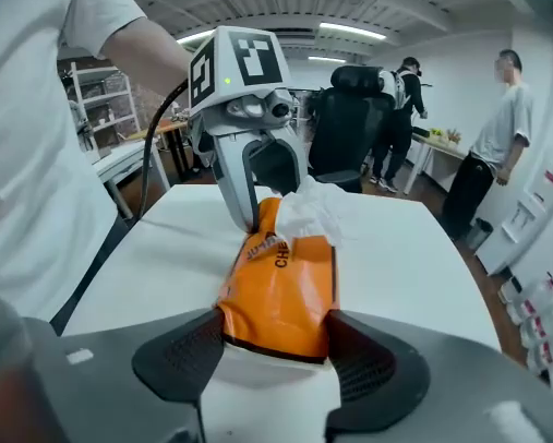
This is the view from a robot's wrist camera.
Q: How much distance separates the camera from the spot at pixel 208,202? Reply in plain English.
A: 300 mm, roughly.
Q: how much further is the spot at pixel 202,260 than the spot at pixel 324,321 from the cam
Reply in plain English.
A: 117 mm behind.
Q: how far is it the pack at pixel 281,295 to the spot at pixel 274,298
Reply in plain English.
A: Best guess: 5 mm.
